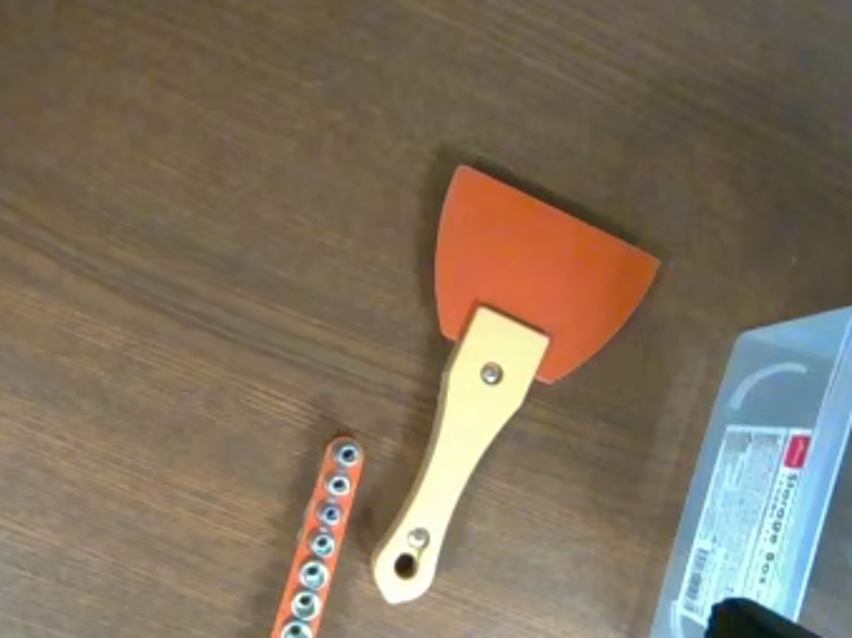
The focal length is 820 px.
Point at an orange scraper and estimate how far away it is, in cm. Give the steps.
Position in the image: (544, 282)
Edges: (380, 583), (560, 213)
Size in the image = √((560 - 380)² + (583 - 213)²) = 411 px
Real size ≈ 17.6 cm
Distance = focal length · real size / size in the image = 820 · 17.6 / 411 = 35.1 cm
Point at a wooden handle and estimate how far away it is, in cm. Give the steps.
Position in the image: (498, 355)
Edges: (380, 592), (515, 322)
Size in the image = √((515 - 380)² + (592 - 322)²) = 302 px
Real size ≈ 12.7 cm
Distance = focal length · real size / size in the image = 820 · 12.7 / 302 = 34.5 cm
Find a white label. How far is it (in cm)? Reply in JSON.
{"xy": [737, 546], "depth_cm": 30.7}
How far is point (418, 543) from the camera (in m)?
0.344
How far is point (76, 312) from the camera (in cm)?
35.0
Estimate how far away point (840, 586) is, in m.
0.370
